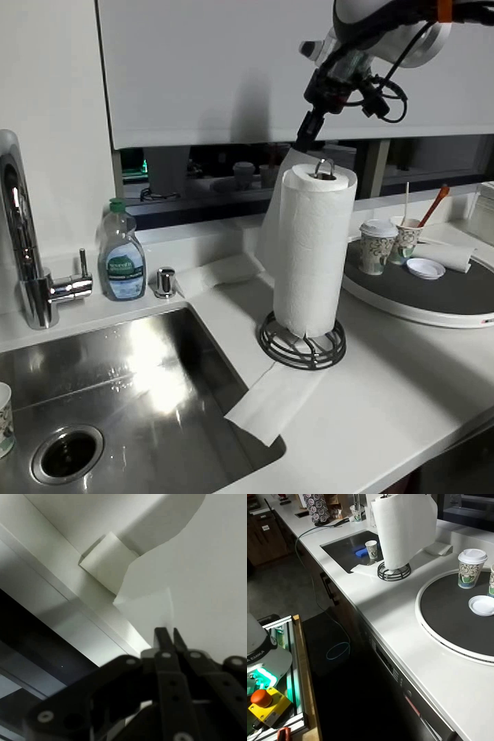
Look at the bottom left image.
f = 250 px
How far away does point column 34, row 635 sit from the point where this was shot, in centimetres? Maybe 53.3 centimetres.
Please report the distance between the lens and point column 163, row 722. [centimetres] 7.5 centimetres from the camera.
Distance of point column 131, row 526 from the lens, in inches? Around 17.2 inches.
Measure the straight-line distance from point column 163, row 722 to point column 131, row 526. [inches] My estimate is 16.1 inches.
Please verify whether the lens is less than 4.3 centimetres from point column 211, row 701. no
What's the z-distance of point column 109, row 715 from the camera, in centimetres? I'd say 11.4 centimetres.
